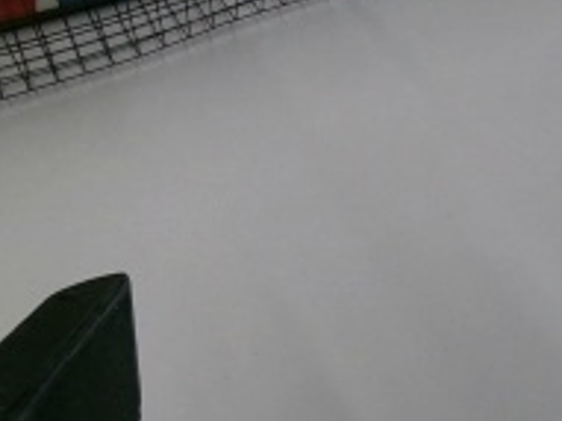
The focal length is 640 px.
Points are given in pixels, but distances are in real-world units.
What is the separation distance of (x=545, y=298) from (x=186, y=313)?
138mm

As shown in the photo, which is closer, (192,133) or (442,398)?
(442,398)

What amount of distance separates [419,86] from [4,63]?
19.9 cm

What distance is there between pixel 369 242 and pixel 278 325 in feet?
0.169

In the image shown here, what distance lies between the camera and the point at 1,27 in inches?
13.05

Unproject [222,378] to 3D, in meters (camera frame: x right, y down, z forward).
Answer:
(-0.021, 0.060, 0.227)

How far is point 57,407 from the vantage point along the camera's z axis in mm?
70

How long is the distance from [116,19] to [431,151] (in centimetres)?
17.3

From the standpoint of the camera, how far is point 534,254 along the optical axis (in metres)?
0.253

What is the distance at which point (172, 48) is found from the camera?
1.061ft

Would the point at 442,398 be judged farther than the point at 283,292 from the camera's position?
No

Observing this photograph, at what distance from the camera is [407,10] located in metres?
0.337

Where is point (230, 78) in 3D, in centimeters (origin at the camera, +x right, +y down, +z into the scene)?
(-2.3, -6.2, 31.1)

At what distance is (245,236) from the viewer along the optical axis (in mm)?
260

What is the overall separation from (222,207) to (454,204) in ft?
0.320

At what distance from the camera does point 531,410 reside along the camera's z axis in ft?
0.710

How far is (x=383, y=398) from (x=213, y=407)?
0.060 meters

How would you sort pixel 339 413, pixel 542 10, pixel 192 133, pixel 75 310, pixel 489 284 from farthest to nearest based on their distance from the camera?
pixel 542 10 → pixel 192 133 → pixel 489 284 → pixel 339 413 → pixel 75 310

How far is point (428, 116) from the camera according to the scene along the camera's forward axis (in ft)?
0.968

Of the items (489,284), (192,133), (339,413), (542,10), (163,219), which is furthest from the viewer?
(542,10)

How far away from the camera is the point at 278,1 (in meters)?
0.342

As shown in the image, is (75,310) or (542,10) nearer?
(75,310)

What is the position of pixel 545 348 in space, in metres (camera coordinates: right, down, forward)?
(0.099, 0.051, 0.229)
